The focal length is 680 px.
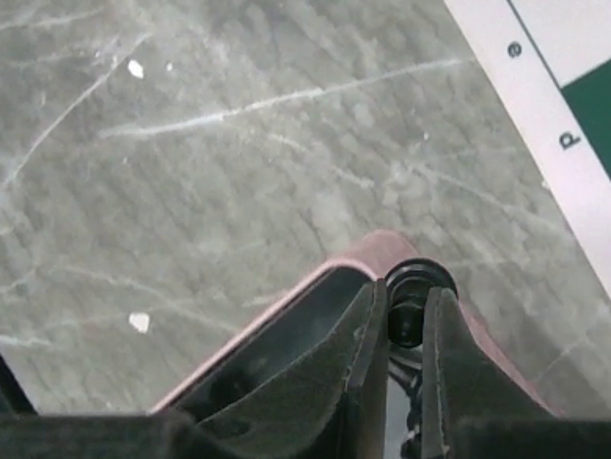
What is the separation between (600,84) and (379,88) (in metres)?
0.082

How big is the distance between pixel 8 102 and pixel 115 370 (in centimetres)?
12.5

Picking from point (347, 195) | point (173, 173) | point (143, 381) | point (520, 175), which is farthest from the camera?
point (143, 381)

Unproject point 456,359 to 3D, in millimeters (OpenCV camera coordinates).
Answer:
(22, 19, 96)

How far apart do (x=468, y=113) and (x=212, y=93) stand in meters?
0.104

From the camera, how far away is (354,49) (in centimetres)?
25.8

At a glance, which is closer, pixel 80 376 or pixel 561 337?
pixel 561 337

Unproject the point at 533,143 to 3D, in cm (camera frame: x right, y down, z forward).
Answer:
(8.2, -3.1, 23.6)

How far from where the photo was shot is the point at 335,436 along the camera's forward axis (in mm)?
72

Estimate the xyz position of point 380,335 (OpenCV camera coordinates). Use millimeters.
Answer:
(13, 17, 111)

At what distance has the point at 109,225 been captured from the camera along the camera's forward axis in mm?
311

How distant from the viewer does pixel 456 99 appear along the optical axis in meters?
0.246

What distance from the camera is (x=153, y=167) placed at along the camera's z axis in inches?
11.75

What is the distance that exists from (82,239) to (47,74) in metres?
0.071

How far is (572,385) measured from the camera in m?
0.245

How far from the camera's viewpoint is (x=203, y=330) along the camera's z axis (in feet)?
0.989

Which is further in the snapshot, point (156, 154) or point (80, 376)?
point (80, 376)

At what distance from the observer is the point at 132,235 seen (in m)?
0.307

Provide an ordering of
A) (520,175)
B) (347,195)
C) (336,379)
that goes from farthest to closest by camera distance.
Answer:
(347,195) → (520,175) → (336,379)

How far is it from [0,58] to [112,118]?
59 mm

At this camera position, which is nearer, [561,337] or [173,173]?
[561,337]

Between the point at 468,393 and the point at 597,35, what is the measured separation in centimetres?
18.4

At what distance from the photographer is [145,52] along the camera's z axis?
29.2cm
